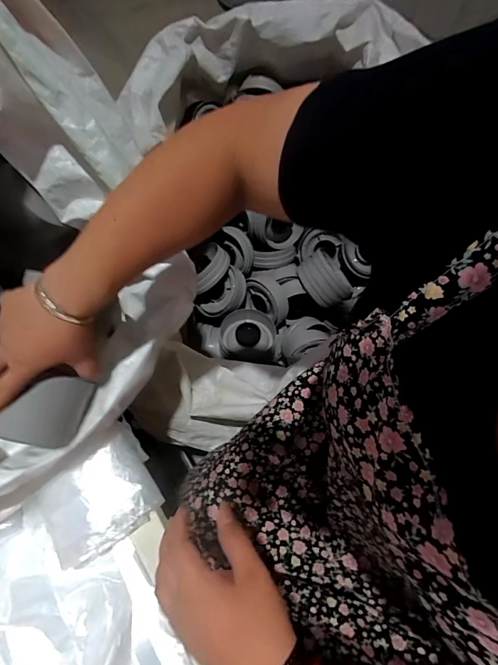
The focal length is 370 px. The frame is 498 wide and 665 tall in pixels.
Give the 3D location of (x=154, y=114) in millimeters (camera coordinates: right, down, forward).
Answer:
(-257, -590, 995)

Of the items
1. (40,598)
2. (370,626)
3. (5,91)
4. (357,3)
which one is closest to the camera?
(5,91)

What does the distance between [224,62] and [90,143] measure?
3.059 ft

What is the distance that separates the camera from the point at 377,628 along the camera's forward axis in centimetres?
40.4

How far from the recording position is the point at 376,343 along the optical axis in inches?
10.84

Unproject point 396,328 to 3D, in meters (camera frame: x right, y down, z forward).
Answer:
(0.102, -0.003, 0.255)

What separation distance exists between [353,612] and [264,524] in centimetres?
13.3

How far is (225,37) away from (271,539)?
1.230 m

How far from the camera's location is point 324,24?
997 mm

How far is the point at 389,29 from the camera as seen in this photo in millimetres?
1022

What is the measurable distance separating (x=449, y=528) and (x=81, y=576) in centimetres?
44.7

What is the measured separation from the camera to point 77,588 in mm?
452

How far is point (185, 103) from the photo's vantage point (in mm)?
1219

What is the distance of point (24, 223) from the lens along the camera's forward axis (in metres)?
0.471

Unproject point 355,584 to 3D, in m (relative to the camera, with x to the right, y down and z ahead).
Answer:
(0.127, 0.300, 0.437)

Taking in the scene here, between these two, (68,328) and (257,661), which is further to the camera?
(68,328)

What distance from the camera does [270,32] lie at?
1007mm

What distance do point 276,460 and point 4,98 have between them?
485mm

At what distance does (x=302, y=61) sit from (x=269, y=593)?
1325mm

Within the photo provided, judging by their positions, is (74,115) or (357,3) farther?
(357,3)

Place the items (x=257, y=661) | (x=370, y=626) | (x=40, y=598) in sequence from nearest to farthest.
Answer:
(x=257, y=661), (x=370, y=626), (x=40, y=598)

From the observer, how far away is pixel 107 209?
31.6cm

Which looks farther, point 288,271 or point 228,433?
point 288,271
